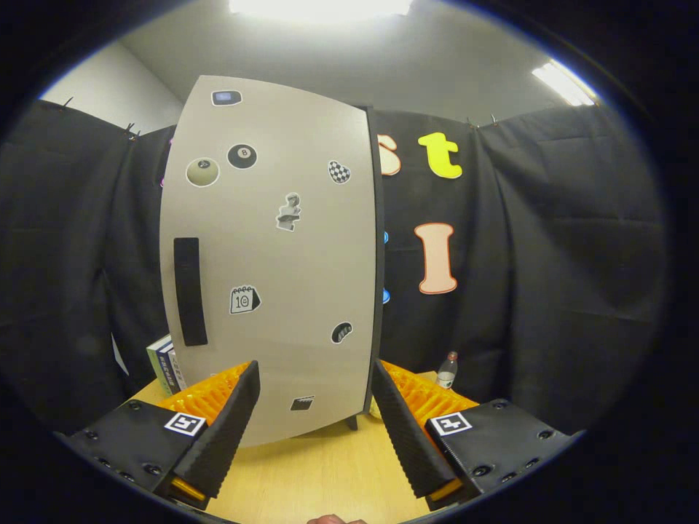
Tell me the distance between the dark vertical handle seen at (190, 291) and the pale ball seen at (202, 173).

17.0 centimeters

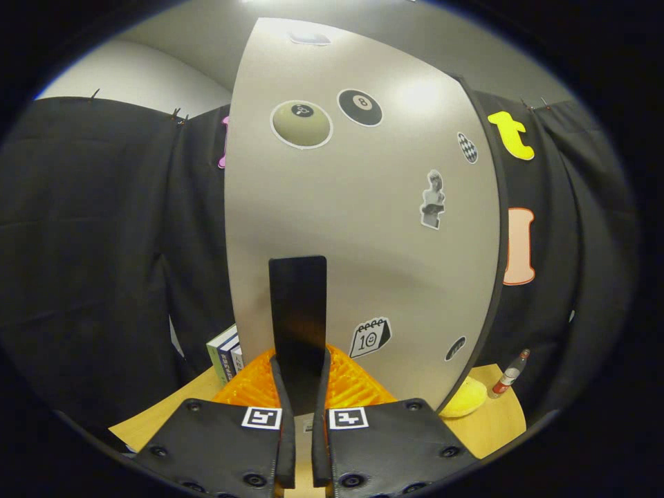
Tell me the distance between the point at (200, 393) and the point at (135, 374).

50.8 centimeters

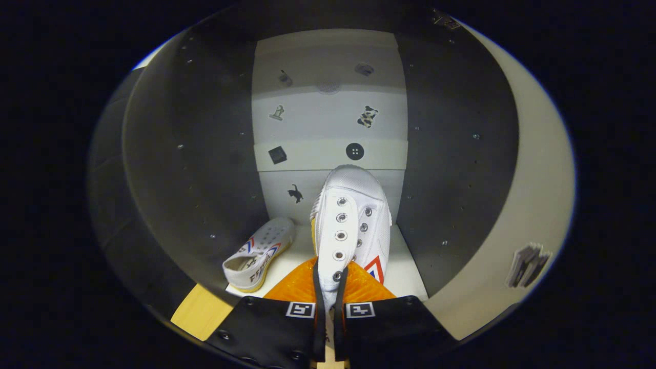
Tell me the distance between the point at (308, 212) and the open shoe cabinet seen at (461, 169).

35.0 centimeters

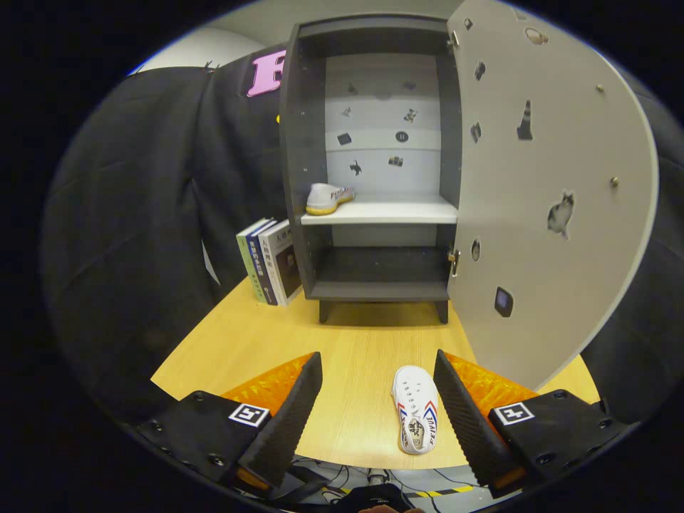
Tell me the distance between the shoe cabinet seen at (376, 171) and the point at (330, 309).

48.2 centimeters

